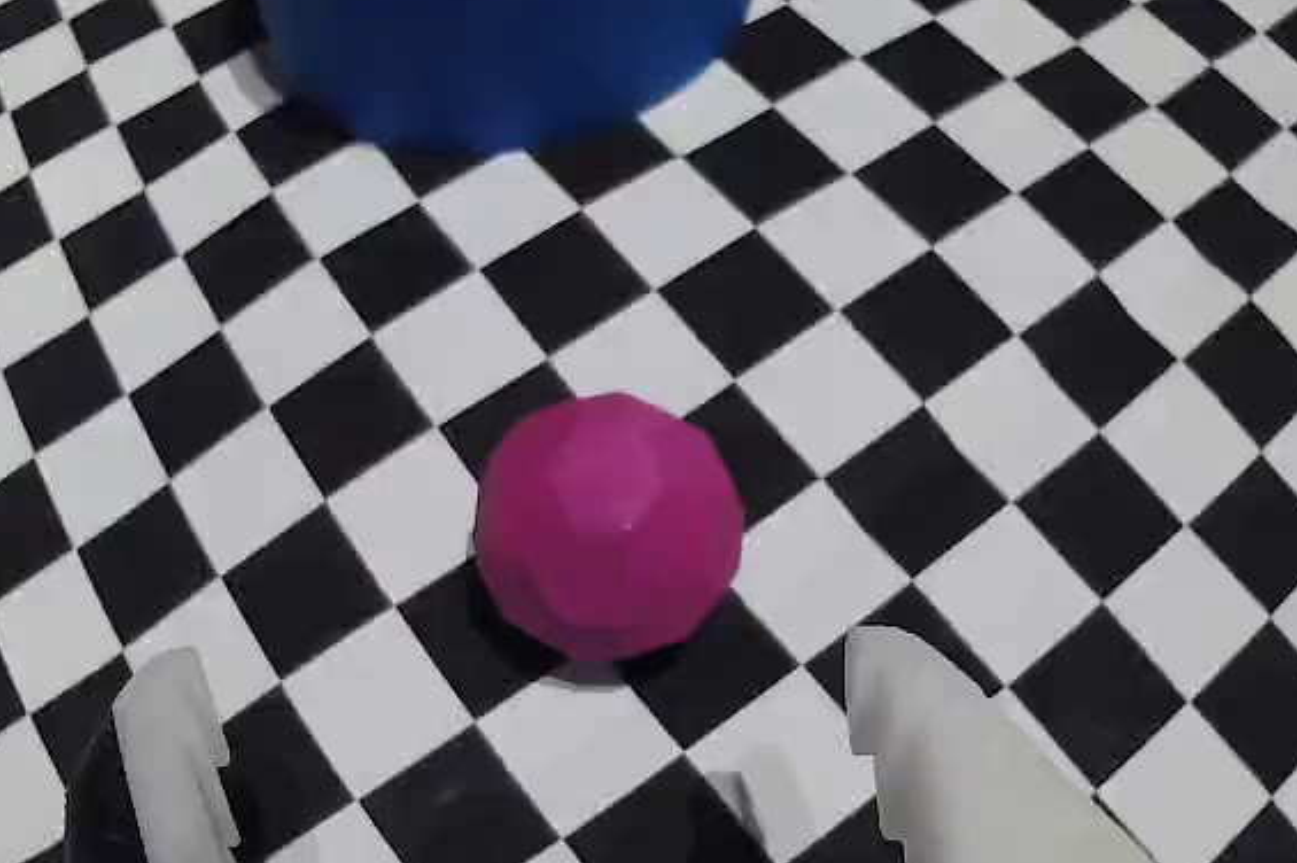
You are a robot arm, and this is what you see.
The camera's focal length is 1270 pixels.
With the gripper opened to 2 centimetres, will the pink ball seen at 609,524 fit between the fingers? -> no
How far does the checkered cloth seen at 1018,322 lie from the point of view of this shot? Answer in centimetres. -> 19.5 centimetres
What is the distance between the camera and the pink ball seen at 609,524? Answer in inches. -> 5.7 inches
